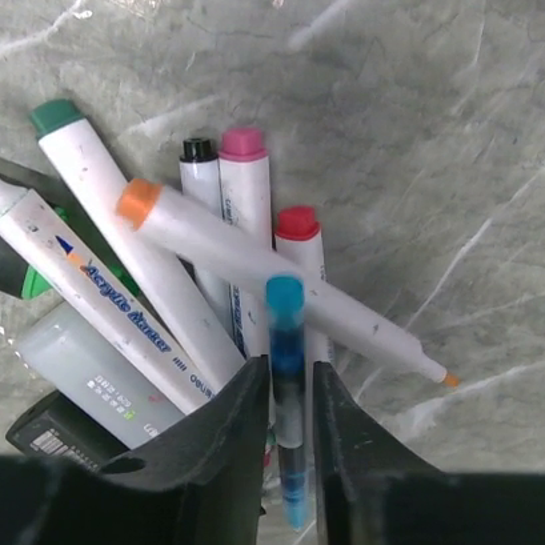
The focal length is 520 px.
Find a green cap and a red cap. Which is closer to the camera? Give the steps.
Green cap: at (55, 113), depth ≈ 12.3 cm
Red cap: at (297, 225), depth ≈ 14.5 cm
Comparison: 12.3 < 14.5
Answer: green cap
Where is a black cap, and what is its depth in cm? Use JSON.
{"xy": [197, 147], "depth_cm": 13.3}
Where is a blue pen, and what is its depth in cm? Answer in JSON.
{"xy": [285, 299], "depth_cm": 12.0}
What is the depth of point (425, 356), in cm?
17.2
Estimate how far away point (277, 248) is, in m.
0.15
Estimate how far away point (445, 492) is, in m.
0.03
